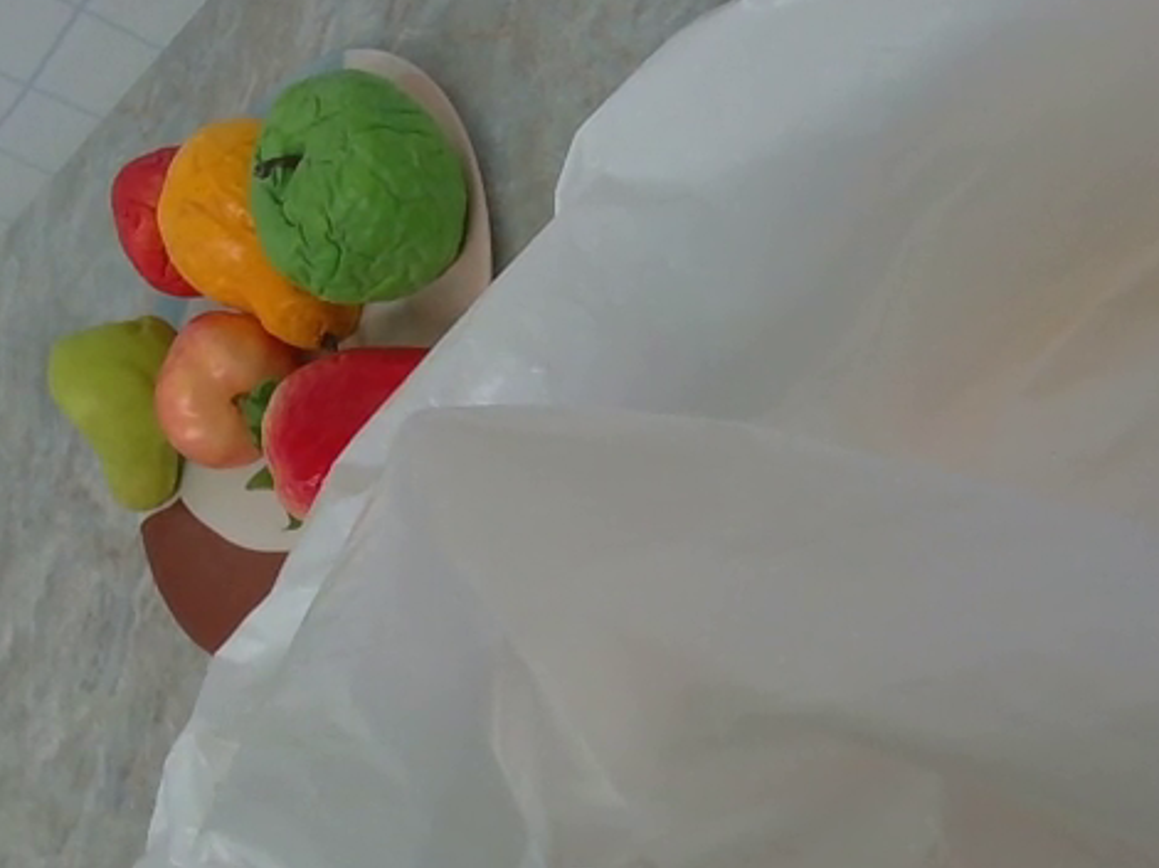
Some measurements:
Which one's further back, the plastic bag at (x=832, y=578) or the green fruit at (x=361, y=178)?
The green fruit.

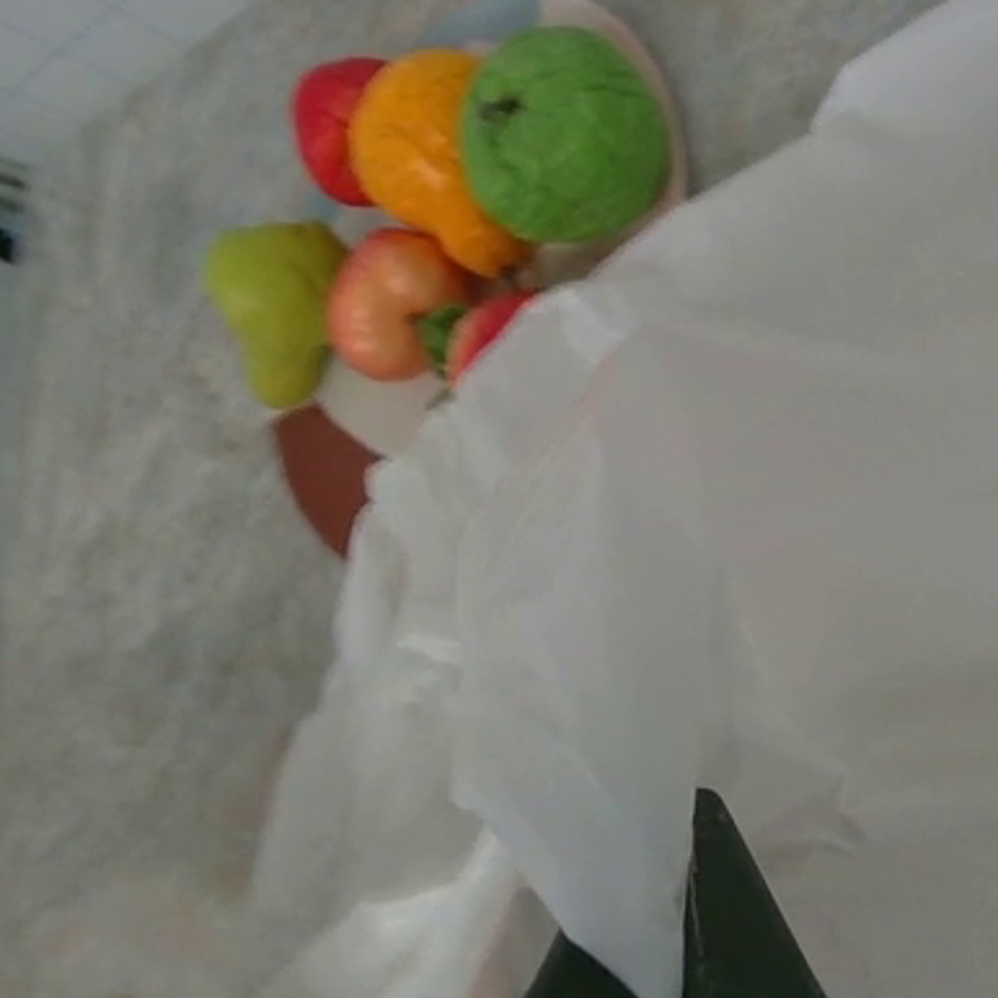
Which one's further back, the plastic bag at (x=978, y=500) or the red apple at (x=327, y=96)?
The red apple.

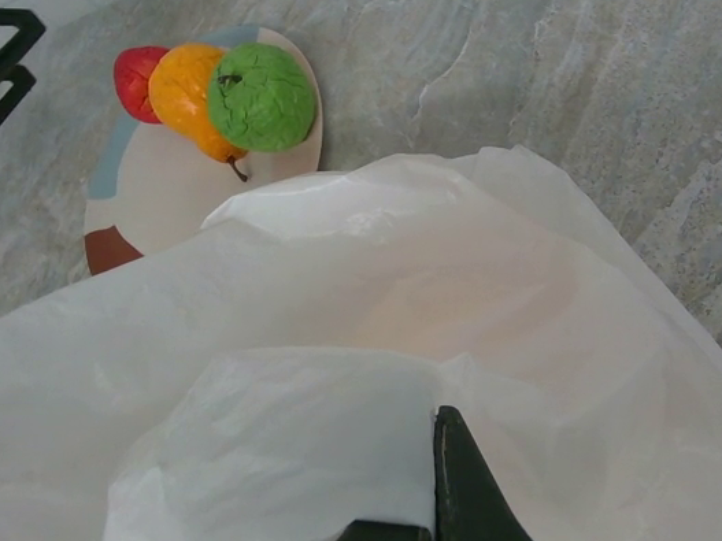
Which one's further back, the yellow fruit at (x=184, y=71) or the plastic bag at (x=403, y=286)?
The yellow fruit.

